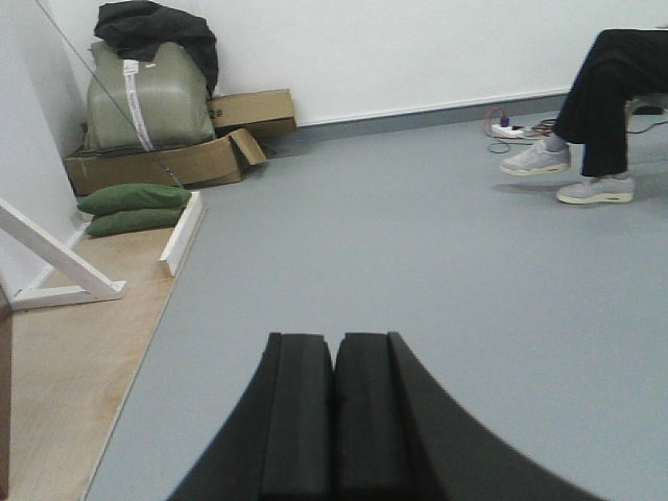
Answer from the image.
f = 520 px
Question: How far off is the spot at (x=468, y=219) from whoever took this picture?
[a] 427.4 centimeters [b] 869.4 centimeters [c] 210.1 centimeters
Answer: c

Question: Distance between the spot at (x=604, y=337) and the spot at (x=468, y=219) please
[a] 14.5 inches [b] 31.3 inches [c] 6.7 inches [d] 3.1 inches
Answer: b

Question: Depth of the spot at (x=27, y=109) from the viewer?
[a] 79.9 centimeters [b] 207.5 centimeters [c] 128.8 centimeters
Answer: b

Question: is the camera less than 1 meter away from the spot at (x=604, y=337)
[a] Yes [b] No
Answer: b

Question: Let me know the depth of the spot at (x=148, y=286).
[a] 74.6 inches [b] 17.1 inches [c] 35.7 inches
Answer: a

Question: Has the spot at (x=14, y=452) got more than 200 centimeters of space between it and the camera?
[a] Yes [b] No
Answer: b

